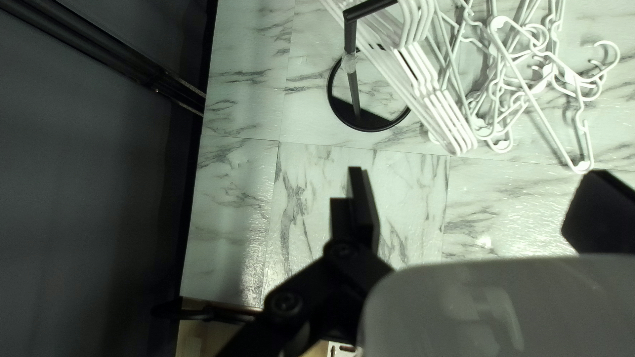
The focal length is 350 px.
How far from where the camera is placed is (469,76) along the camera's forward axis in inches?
24.88

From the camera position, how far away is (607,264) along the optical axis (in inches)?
3.27

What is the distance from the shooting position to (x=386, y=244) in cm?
63.4

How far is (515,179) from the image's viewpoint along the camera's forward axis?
23.88 inches

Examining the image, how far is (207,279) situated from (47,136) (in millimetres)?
343

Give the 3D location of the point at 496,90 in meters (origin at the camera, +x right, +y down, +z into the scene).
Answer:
(0.299, -0.164, 0.612)

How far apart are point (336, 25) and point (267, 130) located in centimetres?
23.4

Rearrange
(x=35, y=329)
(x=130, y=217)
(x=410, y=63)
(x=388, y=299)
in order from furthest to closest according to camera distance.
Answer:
(x=130, y=217)
(x=35, y=329)
(x=410, y=63)
(x=388, y=299)

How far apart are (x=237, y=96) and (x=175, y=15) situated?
245mm

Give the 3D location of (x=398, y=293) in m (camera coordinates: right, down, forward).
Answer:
(0.017, 0.023, 0.078)

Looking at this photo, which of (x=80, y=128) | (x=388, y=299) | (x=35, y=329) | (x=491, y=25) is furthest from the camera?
(x=491, y=25)

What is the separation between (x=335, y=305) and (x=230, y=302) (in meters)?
0.613

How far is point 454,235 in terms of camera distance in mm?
615

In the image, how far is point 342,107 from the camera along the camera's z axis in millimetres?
660

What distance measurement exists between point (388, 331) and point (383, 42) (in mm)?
340

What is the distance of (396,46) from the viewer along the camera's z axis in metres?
0.357

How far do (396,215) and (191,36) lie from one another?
607 mm

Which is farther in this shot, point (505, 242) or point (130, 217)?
point (130, 217)

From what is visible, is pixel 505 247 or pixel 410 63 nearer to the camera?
pixel 410 63

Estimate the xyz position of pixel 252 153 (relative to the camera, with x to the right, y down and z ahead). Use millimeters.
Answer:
(-125, -63, 683)

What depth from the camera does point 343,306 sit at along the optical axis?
0.362 ft

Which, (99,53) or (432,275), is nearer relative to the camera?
(432,275)

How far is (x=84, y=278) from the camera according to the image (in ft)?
1.931
